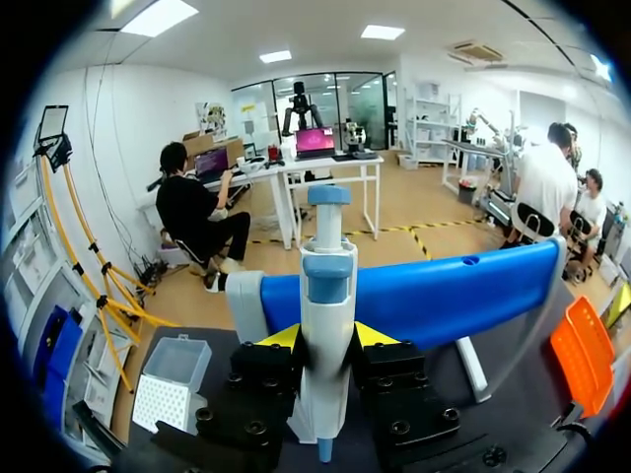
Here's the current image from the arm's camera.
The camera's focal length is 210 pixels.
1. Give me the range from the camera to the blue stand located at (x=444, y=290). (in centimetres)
10.9 centimetres
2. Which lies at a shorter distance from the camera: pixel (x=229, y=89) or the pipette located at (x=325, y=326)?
the pipette located at (x=325, y=326)
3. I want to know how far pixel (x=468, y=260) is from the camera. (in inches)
4.4 inches
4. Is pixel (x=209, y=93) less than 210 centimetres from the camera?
no
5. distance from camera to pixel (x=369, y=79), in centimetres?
404.8 centimetres
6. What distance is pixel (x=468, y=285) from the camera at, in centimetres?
10.8 centimetres
